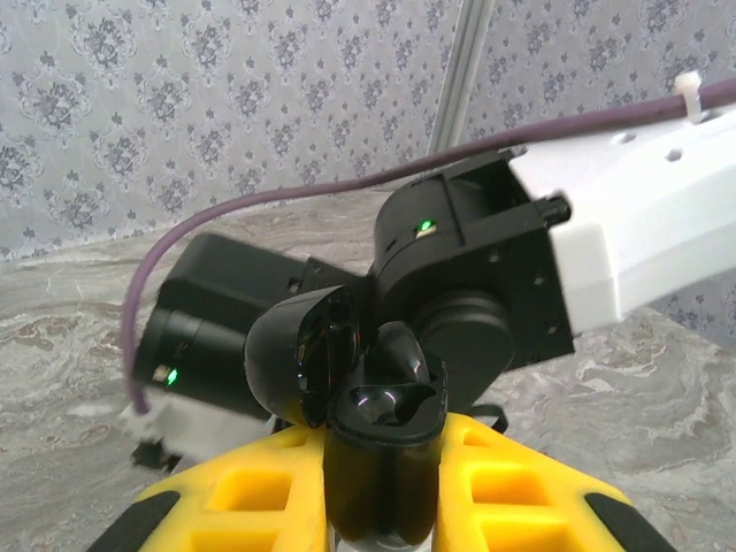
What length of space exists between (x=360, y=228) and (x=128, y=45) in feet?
1.24

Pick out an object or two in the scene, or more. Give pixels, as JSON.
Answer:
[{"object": "white zip tie", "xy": [689, 86]}]

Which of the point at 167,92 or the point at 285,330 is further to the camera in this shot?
the point at 167,92

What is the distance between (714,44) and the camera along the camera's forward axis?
0.58 meters

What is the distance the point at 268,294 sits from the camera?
6.36 inches

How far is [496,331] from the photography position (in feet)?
0.43

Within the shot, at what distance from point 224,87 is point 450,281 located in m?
0.57

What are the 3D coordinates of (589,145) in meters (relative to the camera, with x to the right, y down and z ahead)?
(0.070, -0.041, 0.139)

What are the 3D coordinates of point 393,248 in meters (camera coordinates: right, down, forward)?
(0.009, -0.009, 0.145)

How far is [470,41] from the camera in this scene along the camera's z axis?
2.710 feet

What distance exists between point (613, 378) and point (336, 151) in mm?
545

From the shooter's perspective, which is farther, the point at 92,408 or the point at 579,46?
the point at 579,46

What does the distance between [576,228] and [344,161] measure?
714mm

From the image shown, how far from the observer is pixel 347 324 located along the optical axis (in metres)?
0.09

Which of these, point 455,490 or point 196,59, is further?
point 196,59

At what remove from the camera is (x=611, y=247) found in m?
0.13

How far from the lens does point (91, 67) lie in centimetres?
49.5

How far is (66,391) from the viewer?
15.16 inches
